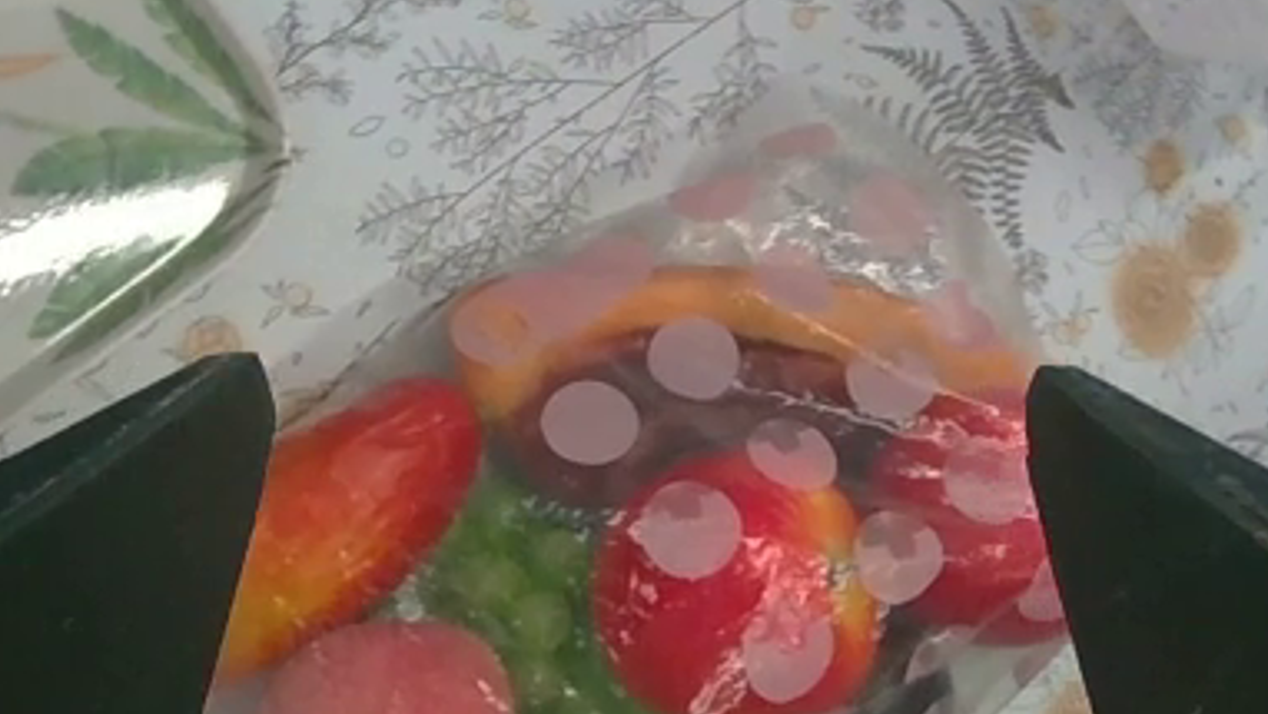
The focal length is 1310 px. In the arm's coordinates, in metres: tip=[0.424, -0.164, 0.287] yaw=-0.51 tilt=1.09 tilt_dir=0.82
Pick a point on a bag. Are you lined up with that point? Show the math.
Bag: pixel (648, 586)
Spot straight below the gripper: (310, 417)
Offset right in the picture ≈ 0.080 m
Offset up in the picture ≈ -0.043 m
Picture right, in the arm's axes = (cos(yaw), sin(yaw)) = (cos(-0.51), sin(-0.51)) = (0.873, -0.488)
Picture up, in the arm's axes = (-sin(yaw), cos(yaw)) = (0.488, 0.873)
Move = offset right × picture right + offset up × picture up = 0.080 × (0.873, -0.488) + (-0.043) × (0.488, 0.873) = (0.049, -0.077) m
New position = tip + move = (0.424, -0.164) + (0.049, -0.077) = (0.473, -0.241) m
Length of the move = √(0.049² + (-0.077)²) = 0.091 m
Lined up (within 0.02 m)? 0.091 ≥ 0.02, so no
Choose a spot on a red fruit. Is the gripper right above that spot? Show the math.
Red fruit: pixel (731, 586)
Spot straight below the gripper: (310, 417)
Offset right in the picture ≈ 0.098 m
Offset up in the picture ≈ -0.042 m
Picture right, in the arm's axes = (cos(yaw), sin(yaw)) = (cos(-0.51), sin(-0.51)) = (0.873, -0.488)
Picture up, in the arm's axes = (-sin(yaw), cos(yaw)) = (0.488, 0.873)
Move = offset right × picture right + offset up × picture up = 0.098 × (0.873, -0.488) + (-0.042) × (0.488, 0.873) = (0.065, -0.084) m
New position = tip + move = (0.424, -0.164) + (0.065, -0.084) = (0.489, -0.248) m
Length of the move = √(0.065² + (-0.084)²) = 0.106 m
Lined up (within 0.02 m)? 0.106 ≥ 0.02, so no
